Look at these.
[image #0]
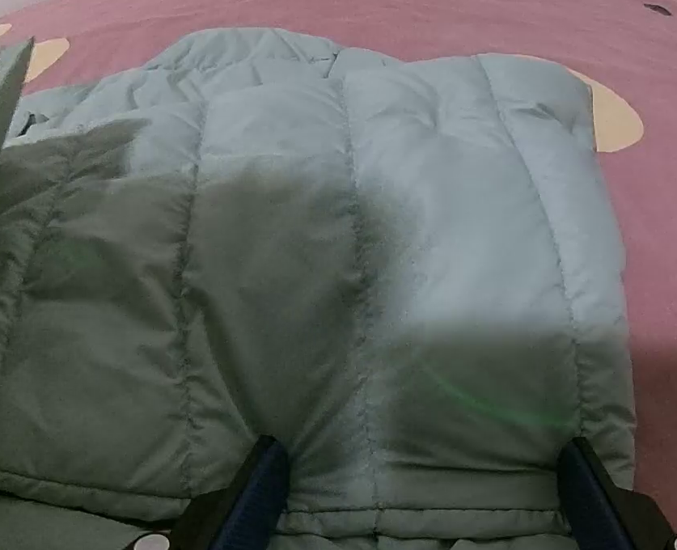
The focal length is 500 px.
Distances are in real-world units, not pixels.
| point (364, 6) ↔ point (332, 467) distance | 33.1 centimeters. |
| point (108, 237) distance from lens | 13.3 centimeters. |
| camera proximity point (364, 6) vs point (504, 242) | Point (504, 242). |
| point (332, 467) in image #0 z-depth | 10.2 centimeters. |
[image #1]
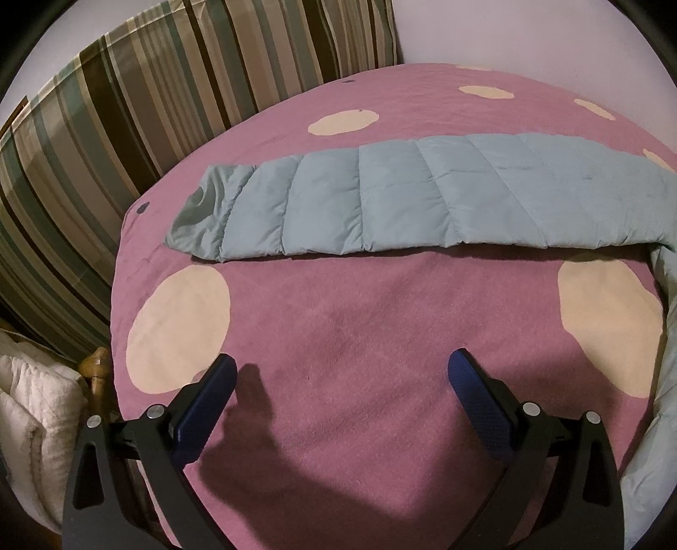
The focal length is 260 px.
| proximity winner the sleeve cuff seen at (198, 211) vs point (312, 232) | Point (312, 232). |
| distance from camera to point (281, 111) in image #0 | 16.6 centimeters. |
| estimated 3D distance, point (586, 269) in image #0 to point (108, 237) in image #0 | 13.0 centimeters. |
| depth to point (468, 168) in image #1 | 15.7 centimeters. |
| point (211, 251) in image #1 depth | 16.6 centimeters. |
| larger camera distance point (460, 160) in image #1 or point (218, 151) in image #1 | Point (218, 151) in image #1. |
